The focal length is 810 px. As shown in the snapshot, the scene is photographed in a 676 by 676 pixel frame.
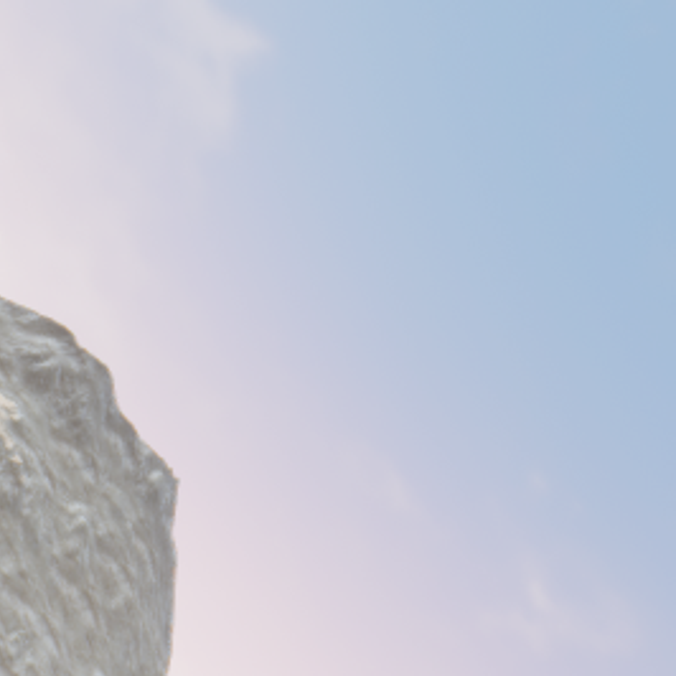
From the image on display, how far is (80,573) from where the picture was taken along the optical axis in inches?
3495

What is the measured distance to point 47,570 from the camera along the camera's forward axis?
80.5 metres

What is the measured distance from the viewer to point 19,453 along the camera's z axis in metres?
82.3

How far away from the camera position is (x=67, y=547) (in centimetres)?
8780

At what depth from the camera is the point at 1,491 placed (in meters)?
75.2

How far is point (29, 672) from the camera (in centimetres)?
6462
